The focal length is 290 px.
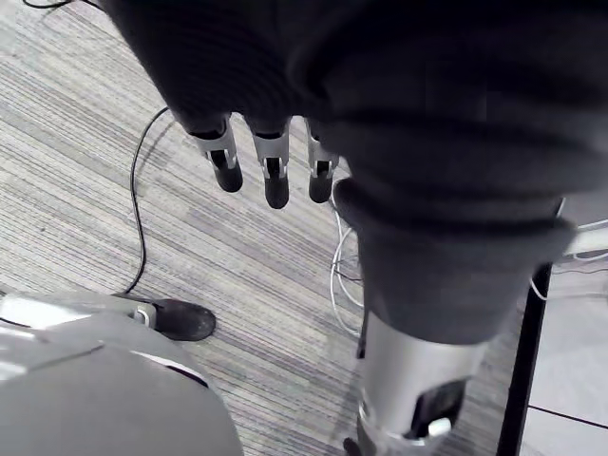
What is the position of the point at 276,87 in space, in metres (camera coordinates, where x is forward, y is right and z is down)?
(0.062, -0.008, -0.033)

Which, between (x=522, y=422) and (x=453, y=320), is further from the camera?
(x=522, y=422)

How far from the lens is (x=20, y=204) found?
1.510 feet

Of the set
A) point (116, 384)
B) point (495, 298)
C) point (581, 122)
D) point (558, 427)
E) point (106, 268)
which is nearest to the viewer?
point (581, 122)

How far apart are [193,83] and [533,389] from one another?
0.942 metres

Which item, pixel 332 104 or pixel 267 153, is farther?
pixel 267 153

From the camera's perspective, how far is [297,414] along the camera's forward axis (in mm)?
568

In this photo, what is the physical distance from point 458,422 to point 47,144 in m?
1.020

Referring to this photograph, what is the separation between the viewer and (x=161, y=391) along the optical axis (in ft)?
0.454

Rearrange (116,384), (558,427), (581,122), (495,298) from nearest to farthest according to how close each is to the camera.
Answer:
1. (581,122)
2. (495,298)
3. (116,384)
4. (558,427)

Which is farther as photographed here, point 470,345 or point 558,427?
point 558,427

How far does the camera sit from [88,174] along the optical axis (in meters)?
0.504

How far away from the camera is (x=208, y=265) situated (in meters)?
0.550

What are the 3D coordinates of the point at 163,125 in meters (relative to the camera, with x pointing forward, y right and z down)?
(0.563, -0.292, -0.223)

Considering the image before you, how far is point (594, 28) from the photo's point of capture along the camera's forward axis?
37 millimetres

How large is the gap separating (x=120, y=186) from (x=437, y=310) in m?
0.599

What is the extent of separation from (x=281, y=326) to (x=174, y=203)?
32.0 cm

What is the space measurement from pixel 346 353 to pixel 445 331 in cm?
60.5

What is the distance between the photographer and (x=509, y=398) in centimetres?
73.2

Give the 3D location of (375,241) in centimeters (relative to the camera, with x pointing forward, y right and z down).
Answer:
(6.0, 1.4, 0.1)

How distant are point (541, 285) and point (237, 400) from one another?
0.846 m

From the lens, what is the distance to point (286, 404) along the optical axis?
56.3cm

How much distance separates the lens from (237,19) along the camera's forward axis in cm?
4.8
